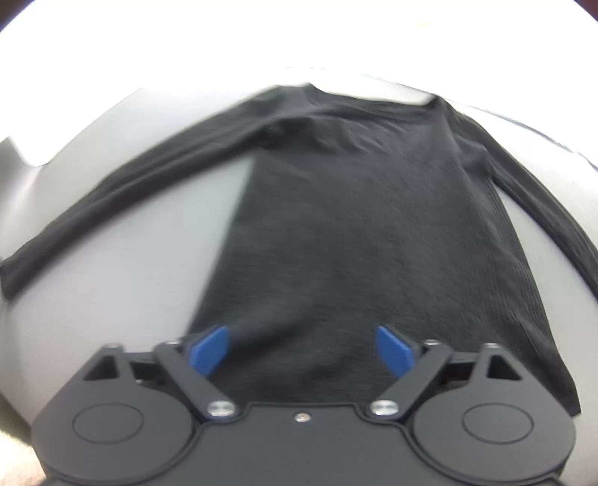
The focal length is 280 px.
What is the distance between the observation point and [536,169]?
15.08 inches

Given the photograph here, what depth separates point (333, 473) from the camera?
0.124ft

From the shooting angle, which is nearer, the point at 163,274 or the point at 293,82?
the point at 163,274

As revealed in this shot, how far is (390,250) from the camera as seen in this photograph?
248 mm

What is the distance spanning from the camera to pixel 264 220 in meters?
0.265

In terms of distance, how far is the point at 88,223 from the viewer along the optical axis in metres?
0.259

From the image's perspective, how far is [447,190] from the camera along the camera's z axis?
303mm

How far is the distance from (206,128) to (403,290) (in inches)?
14.08

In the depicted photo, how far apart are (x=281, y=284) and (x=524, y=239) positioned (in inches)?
11.79

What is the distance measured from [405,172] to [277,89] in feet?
1.044

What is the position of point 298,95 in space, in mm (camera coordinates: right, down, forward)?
(-15, -296, 455)

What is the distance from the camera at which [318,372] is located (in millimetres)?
164

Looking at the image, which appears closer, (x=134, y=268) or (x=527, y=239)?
(x=134, y=268)

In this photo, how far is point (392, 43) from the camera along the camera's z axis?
1.366 feet

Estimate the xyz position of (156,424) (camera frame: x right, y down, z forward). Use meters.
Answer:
(-0.032, 0.036, 0.046)

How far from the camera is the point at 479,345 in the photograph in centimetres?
18.9

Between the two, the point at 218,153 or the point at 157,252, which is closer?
the point at 157,252

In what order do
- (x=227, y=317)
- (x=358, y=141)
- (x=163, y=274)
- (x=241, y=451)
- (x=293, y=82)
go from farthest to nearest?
(x=293, y=82), (x=358, y=141), (x=163, y=274), (x=227, y=317), (x=241, y=451)

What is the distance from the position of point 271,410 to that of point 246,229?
0.708 ft

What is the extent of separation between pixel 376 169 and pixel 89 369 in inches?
13.02

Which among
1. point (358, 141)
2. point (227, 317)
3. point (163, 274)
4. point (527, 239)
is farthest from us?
point (358, 141)

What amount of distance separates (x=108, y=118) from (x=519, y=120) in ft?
3.110

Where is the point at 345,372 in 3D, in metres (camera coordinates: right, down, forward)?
(0.025, 0.072, 0.165)
